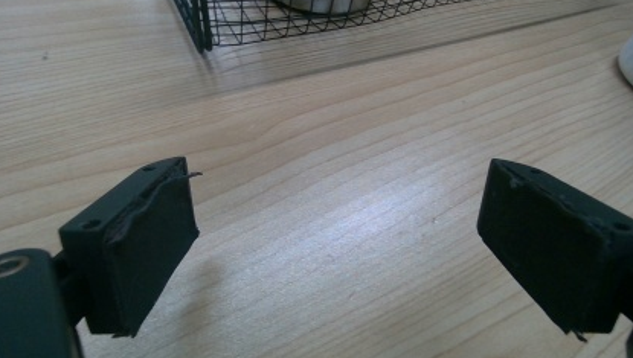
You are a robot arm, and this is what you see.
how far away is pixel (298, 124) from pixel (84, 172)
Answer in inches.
3.7 inches
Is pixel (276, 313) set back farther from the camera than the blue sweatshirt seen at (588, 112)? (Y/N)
no blue sweatshirt visible
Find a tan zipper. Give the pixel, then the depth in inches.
no tan zipper visible
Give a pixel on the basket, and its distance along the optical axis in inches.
(199, 25), 6.6 inches
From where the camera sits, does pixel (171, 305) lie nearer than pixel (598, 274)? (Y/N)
N
